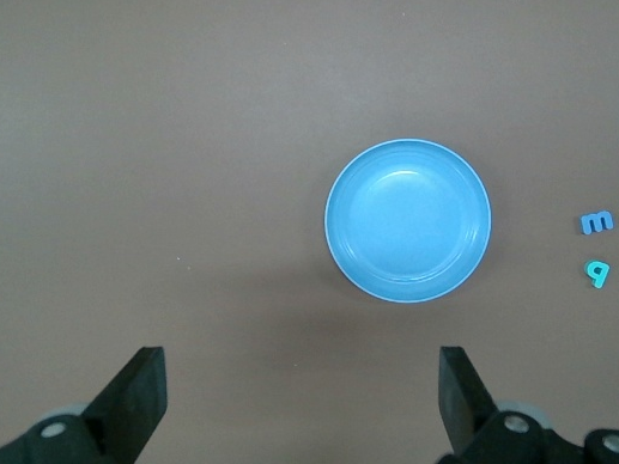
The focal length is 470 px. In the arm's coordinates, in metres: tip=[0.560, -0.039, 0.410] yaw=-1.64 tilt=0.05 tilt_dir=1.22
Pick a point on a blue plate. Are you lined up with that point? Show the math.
Blue plate: at (407, 218)
Where the gripper would land: (341, 209)
Error right in the picture: about 0.080 m
Error up in the picture: about -0.013 m
Picture right, in the arm's axes = (cos(yaw), sin(yaw)) = (cos(-1.64), sin(-1.64)) = (-0.069, -0.998)
Picture up, in the arm's axes = (-sin(yaw), cos(yaw)) = (0.998, -0.069)
Move = error right * picture right + error up * picture up = 0.080 * (-0.069, -0.998) + (-0.013) * (0.998, -0.069) = (-0.018, -0.079) m
Goal = tip + move = (0.560, -0.039) + (-0.018, -0.079) = (0.542, -0.118) m
Length of the move = sqrt((-0.018)^2 + (-0.079)^2) = 0.081 m
Lined up (within 0.02 m)? 0.081 >= 0.02, so no
